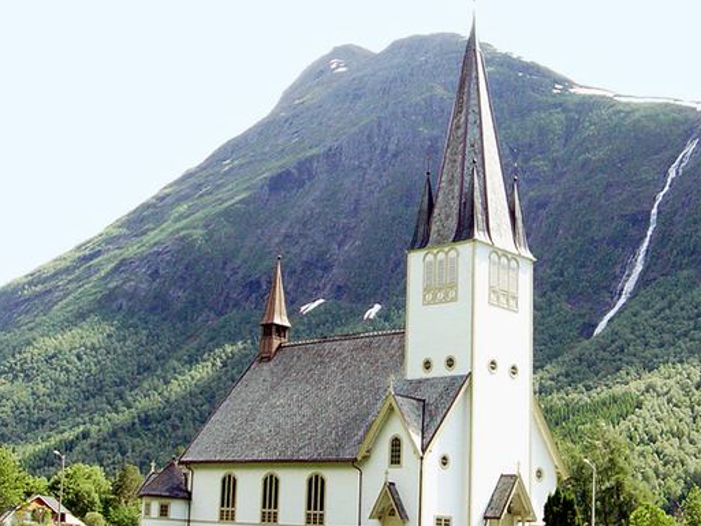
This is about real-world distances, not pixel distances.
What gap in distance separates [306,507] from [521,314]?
13568mm

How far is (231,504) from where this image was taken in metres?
57.2

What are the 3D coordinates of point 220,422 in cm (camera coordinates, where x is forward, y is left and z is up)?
(6061, 687, -849)

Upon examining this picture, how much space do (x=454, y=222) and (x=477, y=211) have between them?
128cm

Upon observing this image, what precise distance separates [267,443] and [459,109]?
19121 mm

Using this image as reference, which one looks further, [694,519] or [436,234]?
[694,519]

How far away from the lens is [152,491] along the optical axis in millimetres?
60529

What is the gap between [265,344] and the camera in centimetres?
6419

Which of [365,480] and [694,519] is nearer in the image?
[365,480]

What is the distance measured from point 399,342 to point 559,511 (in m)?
13.9

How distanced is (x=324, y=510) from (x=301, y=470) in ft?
8.19

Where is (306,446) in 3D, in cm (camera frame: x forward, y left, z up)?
(5372, 206, -865)

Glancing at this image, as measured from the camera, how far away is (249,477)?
2218 inches

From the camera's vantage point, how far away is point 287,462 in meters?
53.7

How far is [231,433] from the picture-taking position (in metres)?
59.2

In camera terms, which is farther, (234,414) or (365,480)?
(234,414)

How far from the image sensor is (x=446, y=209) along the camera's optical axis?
54.5 metres

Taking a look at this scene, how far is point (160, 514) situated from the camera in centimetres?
6037

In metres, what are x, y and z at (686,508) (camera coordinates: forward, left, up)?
(74.15, -22.29, -16.33)

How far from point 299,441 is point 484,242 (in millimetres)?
12985

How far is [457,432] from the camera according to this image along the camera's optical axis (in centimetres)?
4937
